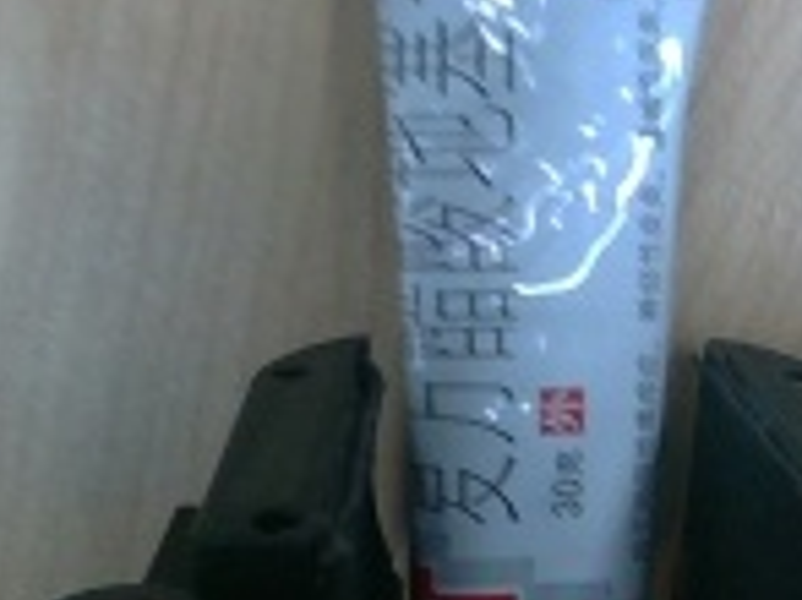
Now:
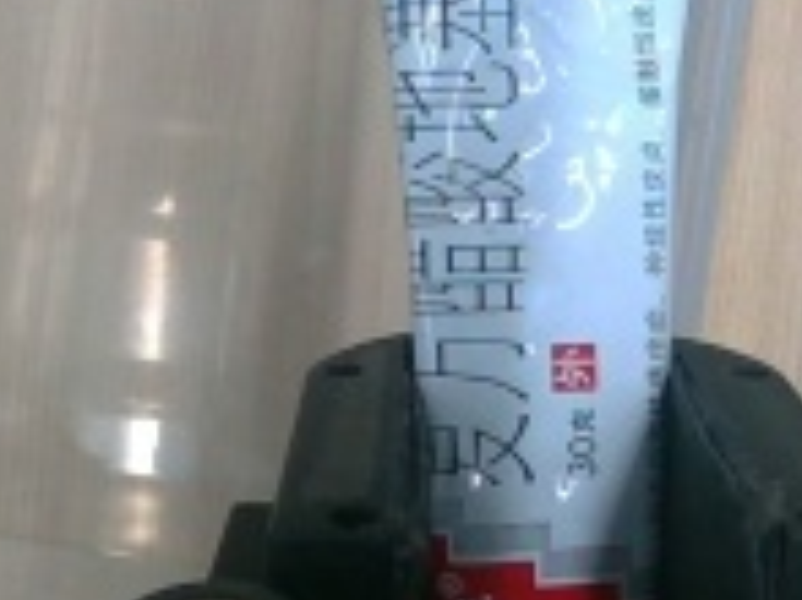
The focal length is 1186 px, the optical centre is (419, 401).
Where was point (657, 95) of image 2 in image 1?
moved
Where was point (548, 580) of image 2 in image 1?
moved
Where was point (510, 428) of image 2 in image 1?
moved
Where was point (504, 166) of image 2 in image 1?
moved
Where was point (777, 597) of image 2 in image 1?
on the gripper
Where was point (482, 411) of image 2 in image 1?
moved
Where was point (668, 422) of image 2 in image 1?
on the gripper
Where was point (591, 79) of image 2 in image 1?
moved
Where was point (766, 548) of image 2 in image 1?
on the gripper
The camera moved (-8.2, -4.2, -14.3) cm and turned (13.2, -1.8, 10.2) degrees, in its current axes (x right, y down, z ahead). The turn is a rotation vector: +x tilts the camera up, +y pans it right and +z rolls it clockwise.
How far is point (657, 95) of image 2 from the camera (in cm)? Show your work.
Match in image 1: it moved, so can't triangulate
Depth ≈ 9.1 cm
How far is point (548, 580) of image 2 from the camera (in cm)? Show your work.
Match in image 1: it moved, so can't triangulate
Depth ≈ 9.4 cm
